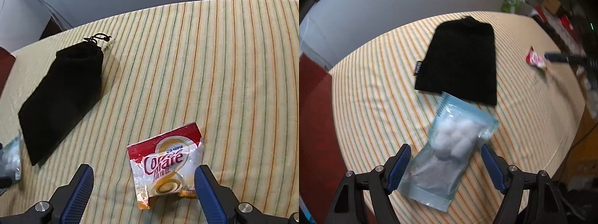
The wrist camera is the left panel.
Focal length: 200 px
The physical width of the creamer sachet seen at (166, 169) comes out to 5.6 cm.
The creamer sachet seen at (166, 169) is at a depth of 14.2 cm.
